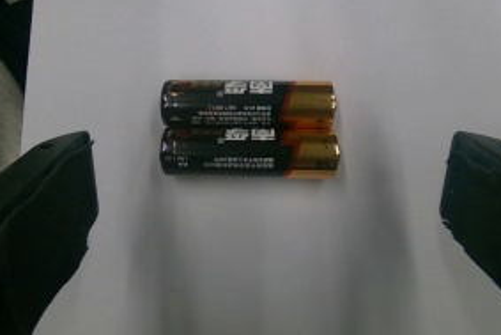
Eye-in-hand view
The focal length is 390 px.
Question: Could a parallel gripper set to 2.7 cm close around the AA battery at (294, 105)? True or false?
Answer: True

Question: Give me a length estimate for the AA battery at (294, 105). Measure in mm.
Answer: 49 mm

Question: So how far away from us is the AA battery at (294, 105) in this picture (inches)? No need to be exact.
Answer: 4 in

